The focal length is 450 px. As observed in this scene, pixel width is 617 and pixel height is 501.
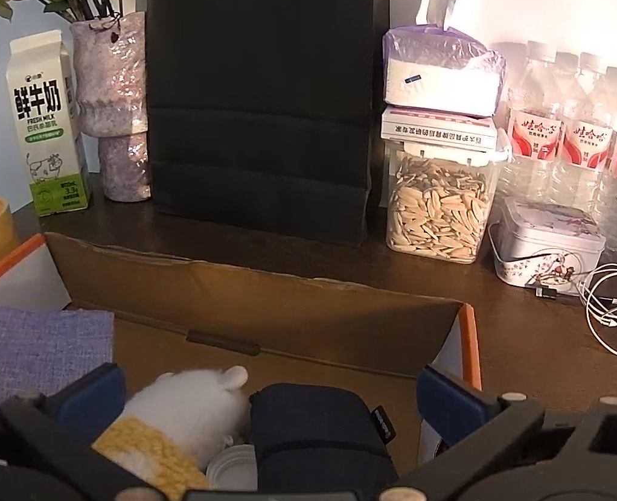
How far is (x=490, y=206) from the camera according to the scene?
0.402 m

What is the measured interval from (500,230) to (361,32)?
0.750ft

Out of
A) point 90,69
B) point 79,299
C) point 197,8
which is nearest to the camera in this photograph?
point 79,299

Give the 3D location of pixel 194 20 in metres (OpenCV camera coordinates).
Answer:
(-0.113, -0.238, 0.409)

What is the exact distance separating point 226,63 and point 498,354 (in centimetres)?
36.5

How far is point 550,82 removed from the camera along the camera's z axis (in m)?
0.403

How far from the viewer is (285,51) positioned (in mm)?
394

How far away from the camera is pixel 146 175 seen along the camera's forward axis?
0.535 m

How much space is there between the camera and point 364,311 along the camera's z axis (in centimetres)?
28.0

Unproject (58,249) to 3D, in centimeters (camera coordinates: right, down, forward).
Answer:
(-20.3, -0.2, 32.5)

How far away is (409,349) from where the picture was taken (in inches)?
11.28

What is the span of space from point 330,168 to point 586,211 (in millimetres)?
291

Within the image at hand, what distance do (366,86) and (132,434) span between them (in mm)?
331

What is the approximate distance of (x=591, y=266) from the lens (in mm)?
376

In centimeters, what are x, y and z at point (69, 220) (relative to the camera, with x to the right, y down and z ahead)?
(-29.7, -4.0, 50.3)

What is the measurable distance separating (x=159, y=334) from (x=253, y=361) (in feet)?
0.259

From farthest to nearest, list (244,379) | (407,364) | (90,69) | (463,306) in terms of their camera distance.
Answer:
(90,69)
(407,364)
(463,306)
(244,379)

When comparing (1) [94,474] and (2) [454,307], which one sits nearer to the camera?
(1) [94,474]

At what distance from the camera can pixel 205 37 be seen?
0.413 metres

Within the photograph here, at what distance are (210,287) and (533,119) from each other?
35.6cm

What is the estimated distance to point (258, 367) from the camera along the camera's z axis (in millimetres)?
304

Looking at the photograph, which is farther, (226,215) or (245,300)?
(226,215)

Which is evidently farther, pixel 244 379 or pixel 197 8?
pixel 197 8
